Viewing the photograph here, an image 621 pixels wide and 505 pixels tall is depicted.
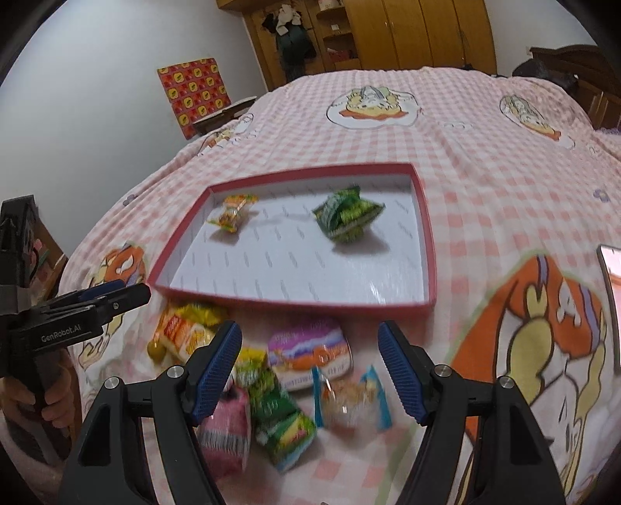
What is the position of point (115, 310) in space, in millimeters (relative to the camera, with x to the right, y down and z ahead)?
(-153, 39, 137)

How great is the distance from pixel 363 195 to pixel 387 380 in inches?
7.72

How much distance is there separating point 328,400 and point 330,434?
0.033 meters

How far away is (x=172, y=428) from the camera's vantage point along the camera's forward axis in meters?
0.045

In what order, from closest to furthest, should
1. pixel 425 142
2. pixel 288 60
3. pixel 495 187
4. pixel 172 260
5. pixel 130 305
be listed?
1. pixel 130 305
2. pixel 495 187
3. pixel 172 260
4. pixel 425 142
5. pixel 288 60

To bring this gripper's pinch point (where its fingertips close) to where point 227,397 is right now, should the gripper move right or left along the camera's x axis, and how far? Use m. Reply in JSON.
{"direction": "left", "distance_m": 0.053}

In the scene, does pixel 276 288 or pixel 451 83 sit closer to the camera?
pixel 276 288

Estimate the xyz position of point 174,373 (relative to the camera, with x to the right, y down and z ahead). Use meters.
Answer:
(-0.048, 0.040, 0.067)

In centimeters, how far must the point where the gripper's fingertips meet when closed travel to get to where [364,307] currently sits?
4.0

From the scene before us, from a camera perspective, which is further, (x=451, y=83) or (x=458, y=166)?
(x=451, y=83)

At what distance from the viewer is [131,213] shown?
44.1 cm

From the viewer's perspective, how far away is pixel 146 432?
141 millimetres

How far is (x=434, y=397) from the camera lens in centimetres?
6.2

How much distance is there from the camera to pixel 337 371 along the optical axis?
0.150 metres

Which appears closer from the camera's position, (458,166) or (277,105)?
(458,166)

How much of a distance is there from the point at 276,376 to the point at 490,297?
0.558 feet

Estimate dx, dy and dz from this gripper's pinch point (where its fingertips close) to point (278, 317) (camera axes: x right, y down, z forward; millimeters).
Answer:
(-29, 10, 66)

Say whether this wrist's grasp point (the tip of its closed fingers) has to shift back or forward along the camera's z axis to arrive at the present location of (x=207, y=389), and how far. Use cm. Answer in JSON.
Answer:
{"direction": "back", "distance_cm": 6.0}

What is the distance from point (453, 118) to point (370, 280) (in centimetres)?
54.9

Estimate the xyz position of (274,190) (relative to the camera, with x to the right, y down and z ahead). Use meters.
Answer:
(-0.049, -0.093, 0.303)

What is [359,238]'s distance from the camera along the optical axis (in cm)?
22.5

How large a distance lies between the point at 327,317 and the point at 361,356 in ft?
0.126

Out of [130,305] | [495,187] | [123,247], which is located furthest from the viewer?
[123,247]

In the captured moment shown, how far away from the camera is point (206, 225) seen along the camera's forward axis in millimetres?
308

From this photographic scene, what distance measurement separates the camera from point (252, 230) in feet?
0.892

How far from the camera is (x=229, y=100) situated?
217.4 centimetres

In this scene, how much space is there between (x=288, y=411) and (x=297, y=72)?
359.5 centimetres
